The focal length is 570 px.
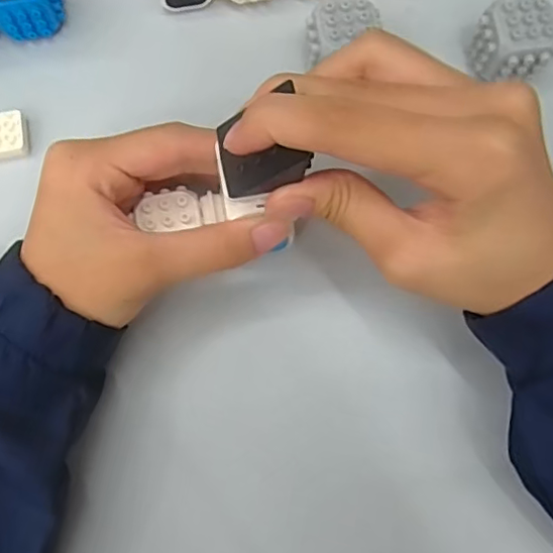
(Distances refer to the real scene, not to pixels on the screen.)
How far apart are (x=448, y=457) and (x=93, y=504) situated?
0.162 metres

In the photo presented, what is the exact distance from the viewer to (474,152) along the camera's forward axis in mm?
173

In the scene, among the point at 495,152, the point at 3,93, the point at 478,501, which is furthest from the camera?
the point at 3,93

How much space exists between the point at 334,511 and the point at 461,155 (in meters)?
0.169

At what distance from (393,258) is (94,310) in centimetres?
11.5

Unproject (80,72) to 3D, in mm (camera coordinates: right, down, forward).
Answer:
(-112, -117, 313)

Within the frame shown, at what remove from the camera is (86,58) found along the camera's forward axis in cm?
31.4

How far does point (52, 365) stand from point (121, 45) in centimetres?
19.5

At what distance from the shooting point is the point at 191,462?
0.265 m

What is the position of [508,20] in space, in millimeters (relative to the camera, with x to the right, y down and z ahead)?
(113, -126, 287)

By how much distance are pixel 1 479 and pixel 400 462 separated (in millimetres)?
169

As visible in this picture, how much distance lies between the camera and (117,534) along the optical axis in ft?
0.836

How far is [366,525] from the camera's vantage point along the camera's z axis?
0.262 metres

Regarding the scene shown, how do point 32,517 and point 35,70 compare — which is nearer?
point 32,517

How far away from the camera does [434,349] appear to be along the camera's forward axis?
281 mm

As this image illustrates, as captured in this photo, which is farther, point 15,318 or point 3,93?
point 3,93

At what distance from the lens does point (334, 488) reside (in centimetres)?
26.6

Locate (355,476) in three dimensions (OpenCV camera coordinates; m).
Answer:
(0.035, 0.090, 0.267)

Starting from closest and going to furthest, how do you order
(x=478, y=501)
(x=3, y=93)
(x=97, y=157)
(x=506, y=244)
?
1. (x=506, y=244)
2. (x=97, y=157)
3. (x=478, y=501)
4. (x=3, y=93)

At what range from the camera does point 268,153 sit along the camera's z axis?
0.193 m

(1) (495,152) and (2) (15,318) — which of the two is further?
(2) (15,318)

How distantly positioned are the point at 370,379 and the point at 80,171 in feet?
0.531

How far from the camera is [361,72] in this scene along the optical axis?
208 mm
